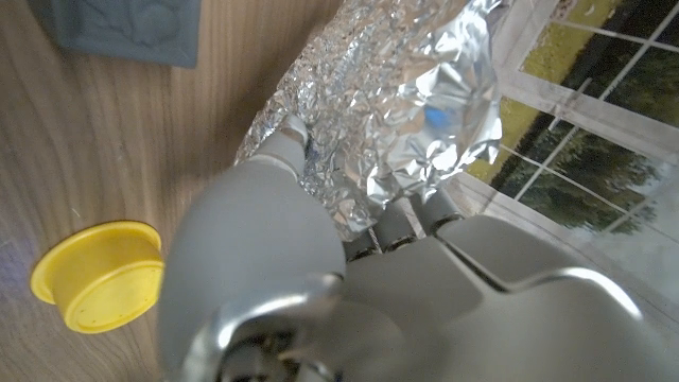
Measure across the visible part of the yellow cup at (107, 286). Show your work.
Actual size: about 8.9 cm
Edges: (79, 231), (126, 324)
Size in pixels = sqrt((126 - 79)^2 + (324 - 231)^2) = 104 px
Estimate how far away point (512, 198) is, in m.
0.49
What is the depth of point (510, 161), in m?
0.47
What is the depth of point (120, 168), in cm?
18.6
